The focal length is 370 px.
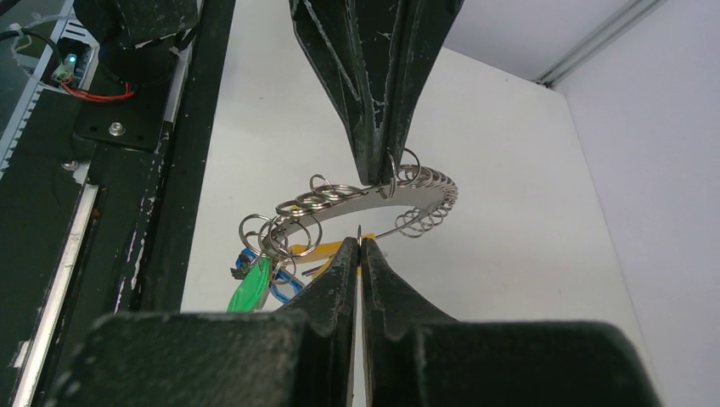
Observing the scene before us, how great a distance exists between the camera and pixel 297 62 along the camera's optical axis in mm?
515

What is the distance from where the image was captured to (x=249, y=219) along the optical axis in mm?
383

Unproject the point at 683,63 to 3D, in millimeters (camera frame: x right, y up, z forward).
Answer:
(540, 238, 611)

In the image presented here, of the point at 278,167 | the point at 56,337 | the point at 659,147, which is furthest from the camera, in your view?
the point at 659,147

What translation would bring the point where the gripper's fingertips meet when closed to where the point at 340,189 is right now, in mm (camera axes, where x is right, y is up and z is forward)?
(-8, 23, 10)

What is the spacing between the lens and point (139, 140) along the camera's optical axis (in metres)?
0.37

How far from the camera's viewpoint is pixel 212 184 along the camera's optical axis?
0.39m

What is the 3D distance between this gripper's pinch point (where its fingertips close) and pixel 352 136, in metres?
0.05

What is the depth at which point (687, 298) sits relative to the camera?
55.8cm

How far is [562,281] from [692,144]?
0.31m

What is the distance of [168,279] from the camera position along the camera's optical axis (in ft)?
1.13

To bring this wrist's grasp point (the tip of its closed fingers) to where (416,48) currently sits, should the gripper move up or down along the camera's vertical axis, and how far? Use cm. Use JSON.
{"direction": "up", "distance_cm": 7.0}

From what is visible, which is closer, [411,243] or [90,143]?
[90,143]

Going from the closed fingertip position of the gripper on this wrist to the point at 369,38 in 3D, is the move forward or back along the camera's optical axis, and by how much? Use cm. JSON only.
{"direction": "back", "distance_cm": 3.3}

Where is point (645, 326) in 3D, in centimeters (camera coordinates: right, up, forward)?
(47.1, -20.4, 60.3)

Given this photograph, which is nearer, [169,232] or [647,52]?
[169,232]

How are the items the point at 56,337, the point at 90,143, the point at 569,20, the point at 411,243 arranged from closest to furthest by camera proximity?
the point at 56,337 → the point at 90,143 → the point at 411,243 → the point at 569,20

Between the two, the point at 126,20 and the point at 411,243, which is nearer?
the point at 126,20

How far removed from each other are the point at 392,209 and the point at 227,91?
0.25m

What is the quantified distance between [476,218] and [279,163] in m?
0.30

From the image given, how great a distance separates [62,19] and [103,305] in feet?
1.03

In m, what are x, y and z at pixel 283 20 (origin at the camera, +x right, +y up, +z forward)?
(-0.118, 0.270, 0.535)

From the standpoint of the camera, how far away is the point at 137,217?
34.7cm

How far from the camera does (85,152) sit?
1.140 feet

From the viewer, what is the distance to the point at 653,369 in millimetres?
582

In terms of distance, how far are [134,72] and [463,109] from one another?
48.7 cm

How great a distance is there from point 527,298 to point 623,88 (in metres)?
0.48
